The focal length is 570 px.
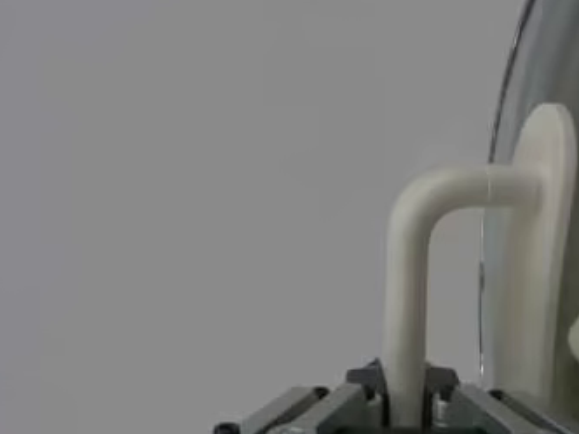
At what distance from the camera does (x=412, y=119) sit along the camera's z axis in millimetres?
487

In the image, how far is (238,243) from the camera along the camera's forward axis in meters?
0.516

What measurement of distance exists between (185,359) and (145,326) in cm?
4.6

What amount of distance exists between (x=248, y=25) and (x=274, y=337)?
0.892ft

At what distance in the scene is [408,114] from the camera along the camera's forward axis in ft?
1.601

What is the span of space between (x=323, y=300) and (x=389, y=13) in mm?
255

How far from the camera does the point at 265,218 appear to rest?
511 millimetres

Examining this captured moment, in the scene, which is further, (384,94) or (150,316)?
(150,316)

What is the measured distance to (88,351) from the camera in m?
0.543

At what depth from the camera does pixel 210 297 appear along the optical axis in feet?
1.717

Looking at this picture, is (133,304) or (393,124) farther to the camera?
(133,304)

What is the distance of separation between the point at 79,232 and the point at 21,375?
0.467ft

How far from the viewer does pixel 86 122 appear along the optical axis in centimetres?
52.7

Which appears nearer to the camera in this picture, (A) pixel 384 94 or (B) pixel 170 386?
(A) pixel 384 94

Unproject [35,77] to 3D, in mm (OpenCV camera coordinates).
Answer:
(-213, -118, 529)

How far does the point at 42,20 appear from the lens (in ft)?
1.721

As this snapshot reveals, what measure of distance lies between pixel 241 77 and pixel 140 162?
11.5 centimetres

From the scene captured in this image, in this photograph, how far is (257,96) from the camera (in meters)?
0.505

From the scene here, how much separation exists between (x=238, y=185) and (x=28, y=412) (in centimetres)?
28.3

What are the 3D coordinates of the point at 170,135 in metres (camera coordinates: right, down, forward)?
(-0.100, -0.070, 0.517)

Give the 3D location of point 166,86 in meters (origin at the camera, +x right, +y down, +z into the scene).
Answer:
(-0.102, -0.111, 0.515)
